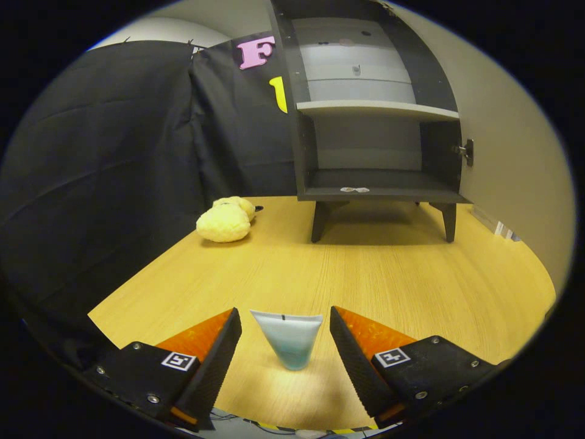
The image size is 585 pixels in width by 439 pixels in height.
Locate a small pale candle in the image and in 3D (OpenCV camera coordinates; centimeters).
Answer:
[287,341], at (-0.3, 10.5, 12.4)

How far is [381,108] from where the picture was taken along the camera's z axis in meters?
0.298

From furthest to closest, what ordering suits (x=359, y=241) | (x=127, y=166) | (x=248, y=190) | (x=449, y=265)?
(x=248, y=190)
(x=127, y=166)
(x=359, y=241)
(x=449, y=265)

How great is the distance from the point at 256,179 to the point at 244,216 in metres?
0.484

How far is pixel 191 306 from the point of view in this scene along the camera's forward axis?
0.264m

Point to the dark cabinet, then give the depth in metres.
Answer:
(373, 122), 0.475 metres

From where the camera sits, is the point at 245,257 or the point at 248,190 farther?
the point at 248,190

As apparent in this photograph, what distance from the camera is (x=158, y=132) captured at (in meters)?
0.688

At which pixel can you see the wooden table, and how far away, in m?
[391,274], 0.301 m

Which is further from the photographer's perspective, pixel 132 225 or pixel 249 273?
pixel 132 225

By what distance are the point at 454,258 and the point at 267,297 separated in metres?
0.378

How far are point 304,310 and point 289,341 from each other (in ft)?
0.449

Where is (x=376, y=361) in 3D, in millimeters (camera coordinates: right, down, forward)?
(39, 72, 61)

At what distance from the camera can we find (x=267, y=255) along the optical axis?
0.403 m

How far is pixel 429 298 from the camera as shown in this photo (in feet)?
0.755

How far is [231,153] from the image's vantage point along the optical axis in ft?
2.874

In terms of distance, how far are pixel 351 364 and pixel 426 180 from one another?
484 millimetres

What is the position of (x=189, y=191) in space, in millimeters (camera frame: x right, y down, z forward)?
(-497, -163, 874)

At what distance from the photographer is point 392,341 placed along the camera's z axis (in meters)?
0.081

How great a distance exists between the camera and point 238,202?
0.526 m
